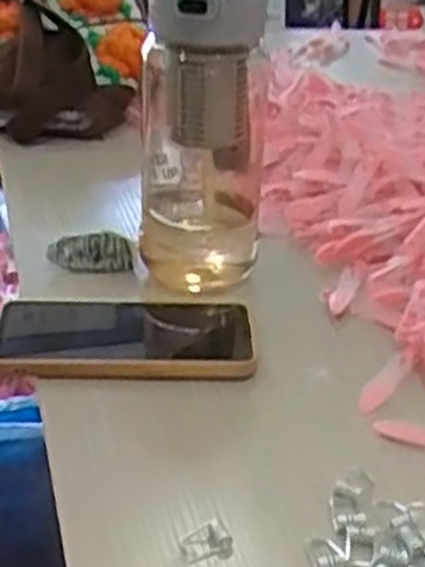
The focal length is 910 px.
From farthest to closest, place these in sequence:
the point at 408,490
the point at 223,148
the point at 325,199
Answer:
1. the point at 325,199
2. the point at 223,148
3. the point at 408,490

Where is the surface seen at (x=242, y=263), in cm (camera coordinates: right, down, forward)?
(2.0, -1.2, 61.4)

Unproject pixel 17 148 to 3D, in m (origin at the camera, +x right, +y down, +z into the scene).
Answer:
(-0.176, -0.119, 0.851)

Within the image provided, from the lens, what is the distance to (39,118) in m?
0.846

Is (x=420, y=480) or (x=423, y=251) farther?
(x=423, y=251)

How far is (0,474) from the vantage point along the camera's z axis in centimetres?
102.4

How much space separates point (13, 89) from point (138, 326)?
300 mm

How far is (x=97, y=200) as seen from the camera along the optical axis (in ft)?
2.715

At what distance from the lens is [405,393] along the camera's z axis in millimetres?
522

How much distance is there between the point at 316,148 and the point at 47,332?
29.3 cm

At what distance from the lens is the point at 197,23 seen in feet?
1.768

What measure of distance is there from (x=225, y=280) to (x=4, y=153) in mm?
329

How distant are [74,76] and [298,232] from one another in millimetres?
274

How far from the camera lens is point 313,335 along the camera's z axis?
57.3 cm

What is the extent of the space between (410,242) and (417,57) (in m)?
0.540

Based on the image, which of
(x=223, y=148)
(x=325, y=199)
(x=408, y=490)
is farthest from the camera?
(x=325, y=199)

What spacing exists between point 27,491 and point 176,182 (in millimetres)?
584

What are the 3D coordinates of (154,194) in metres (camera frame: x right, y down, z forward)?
(-0.037, -0.055, 0.592)

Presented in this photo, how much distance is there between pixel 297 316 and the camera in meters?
0.592

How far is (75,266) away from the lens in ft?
2.088

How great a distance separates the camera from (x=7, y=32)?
872 millimetres

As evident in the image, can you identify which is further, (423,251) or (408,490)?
(423,251)
